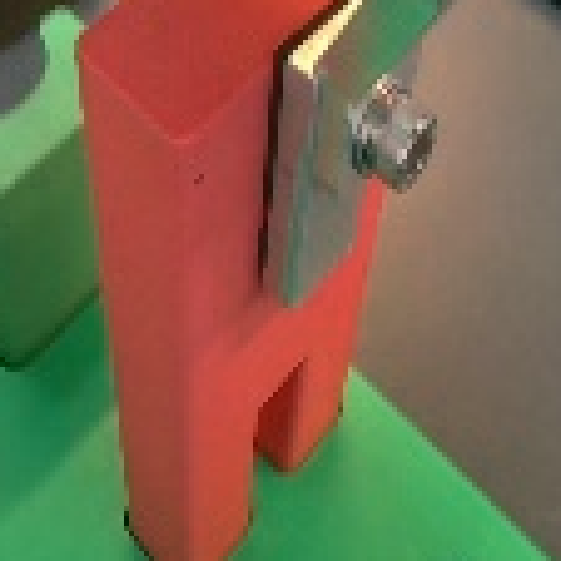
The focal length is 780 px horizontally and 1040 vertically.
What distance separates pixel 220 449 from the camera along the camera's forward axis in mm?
169

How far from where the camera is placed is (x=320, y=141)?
121 mm

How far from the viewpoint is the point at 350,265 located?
0.583 ft

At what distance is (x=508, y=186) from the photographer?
348mm

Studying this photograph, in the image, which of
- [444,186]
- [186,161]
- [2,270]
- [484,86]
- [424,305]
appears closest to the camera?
[186,161]

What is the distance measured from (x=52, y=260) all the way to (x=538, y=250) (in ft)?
0.665

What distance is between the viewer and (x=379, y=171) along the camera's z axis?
12.4 cm

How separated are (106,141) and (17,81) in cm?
25.6

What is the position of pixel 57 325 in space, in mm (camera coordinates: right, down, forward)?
(-70, 10, 237)

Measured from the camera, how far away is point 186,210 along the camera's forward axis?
117 millimetres

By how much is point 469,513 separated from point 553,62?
226 mm

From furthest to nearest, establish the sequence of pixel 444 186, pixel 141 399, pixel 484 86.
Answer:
pixel 484 86, pixel 444 186, pixel 141 399

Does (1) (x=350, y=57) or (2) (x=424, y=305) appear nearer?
(1) (x=350, y=57)

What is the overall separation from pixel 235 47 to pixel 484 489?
0.633 feet

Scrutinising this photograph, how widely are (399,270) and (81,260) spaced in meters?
0.139

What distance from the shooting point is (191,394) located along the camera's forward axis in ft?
0.481

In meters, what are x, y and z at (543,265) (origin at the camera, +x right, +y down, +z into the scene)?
(0.105, -0.004, 0.328)

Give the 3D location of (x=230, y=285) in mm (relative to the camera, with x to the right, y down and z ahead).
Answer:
(-9, 1, 139)

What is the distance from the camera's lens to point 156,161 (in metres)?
0.115

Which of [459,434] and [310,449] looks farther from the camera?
[459,434]

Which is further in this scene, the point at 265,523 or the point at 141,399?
the point at 265,523

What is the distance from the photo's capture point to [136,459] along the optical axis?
0.176 m
